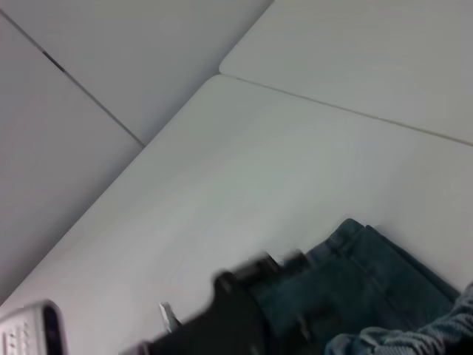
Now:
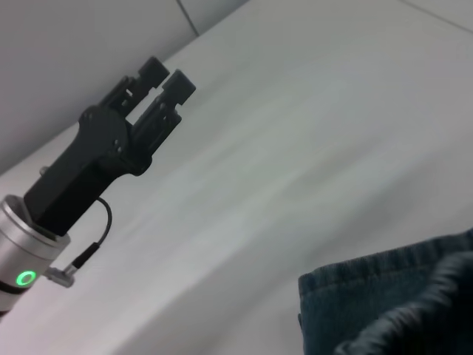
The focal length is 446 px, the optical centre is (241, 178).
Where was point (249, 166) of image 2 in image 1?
[194, 237]
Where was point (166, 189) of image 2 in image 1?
[138, 271]
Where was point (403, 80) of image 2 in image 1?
[287, 149]
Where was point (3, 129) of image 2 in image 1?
[3, 257]
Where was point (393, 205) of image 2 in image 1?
[291, 239]
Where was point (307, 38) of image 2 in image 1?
[221, 132]
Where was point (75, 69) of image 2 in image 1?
[53, 197]
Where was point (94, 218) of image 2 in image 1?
[87, 308]
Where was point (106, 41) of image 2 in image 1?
[73, 169]
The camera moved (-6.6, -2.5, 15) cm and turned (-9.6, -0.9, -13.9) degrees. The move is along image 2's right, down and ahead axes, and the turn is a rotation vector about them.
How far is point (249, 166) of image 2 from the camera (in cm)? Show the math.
Match in image 1: (194, 237)
Lens distortion: small
Corrected for the turn = (194, 237) rotated by (9.6, 0.9, 13.9) degrees = (198, 151)
Parallax in x = 198 - 249 = -51 px
Pixels from centre = 198 - 241 = -43 px
Depth = (focal length · move right - pixels from centre · move ahead) / parallax = (446 · (-6.6) - (-43) · 15) / (-51) = (-2943.6 - (-645)) / (-51) = -2298.6 / (-51) = 45.1 cm
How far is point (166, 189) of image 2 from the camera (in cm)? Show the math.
Match in image 1: (138, 271)
Lens distortion: small
Corrected for the turn = (138, 271) rotated by (9.6, 0.9, 13.9) degrees = (137, 170)
Parallax in x = 137 - 166 = -29 px
Pixels from centre = 137 - 241 = -104 px
Depth = (focal length · move right - pixels from centre · move ahead) / parallax = (446 · (-6.6) - (-104) · 15) / (-29) = (-2943.6 - (-1560)) / (-29) = -1383.6 / (-29) = 47.7 cm
